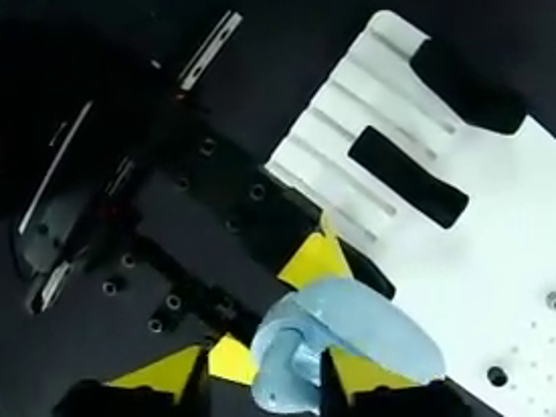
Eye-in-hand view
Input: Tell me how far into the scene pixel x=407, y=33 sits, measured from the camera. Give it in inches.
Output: approximately 9.1 inches
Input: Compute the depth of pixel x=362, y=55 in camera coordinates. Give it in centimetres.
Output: approximately 23.8 centimetres
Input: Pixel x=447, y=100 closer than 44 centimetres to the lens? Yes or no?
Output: yes
